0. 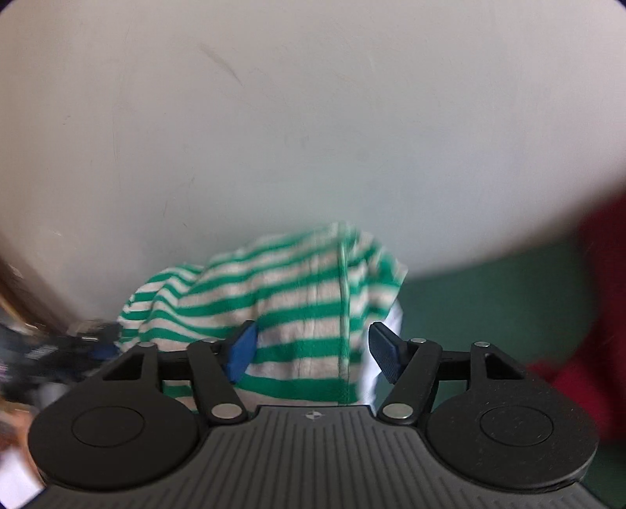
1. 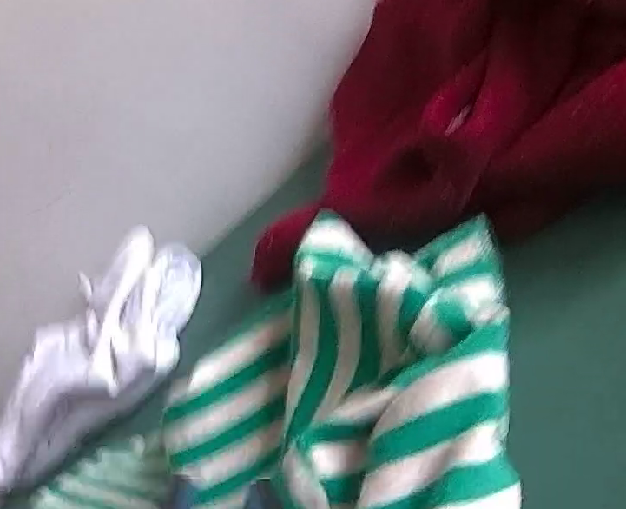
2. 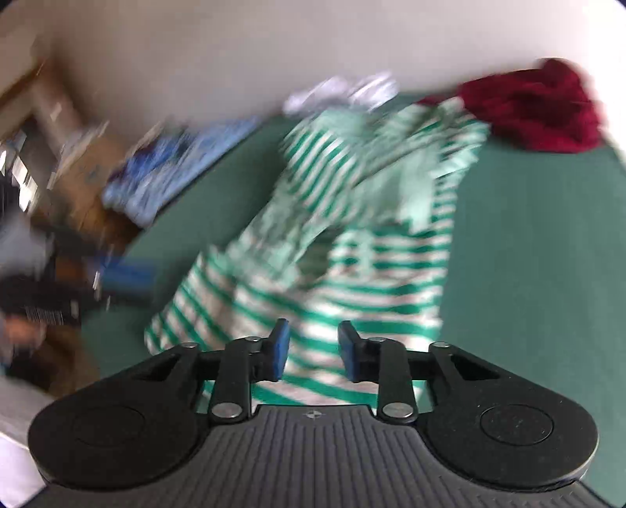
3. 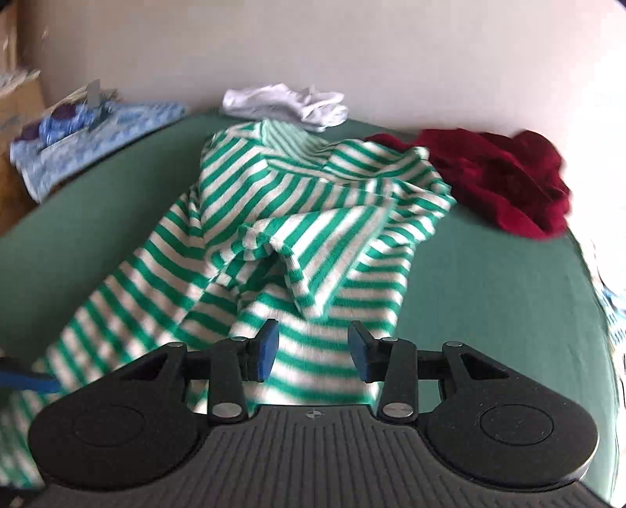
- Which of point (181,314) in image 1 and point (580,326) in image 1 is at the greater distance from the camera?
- My answer is point (181,314) in image 1.
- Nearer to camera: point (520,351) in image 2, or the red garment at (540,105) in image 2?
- I'd say point (520,351) in image 2.
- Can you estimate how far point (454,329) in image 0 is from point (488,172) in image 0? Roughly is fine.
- My estimate is 111 mm.
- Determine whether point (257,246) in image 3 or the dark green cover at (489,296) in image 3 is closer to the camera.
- Point (257,246) in image 3 is closest.
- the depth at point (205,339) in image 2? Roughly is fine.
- That's 254 mm.
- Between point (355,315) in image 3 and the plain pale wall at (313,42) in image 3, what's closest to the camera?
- Point (355,315) in image 3 is closer to the camera.
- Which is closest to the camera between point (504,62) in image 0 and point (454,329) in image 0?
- Point (504,62) in image 0, by the look of it.
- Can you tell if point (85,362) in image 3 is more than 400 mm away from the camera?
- no
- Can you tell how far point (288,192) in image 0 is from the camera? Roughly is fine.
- 220 mm, roughly.
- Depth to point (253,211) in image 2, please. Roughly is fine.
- I'd say 413 mm.
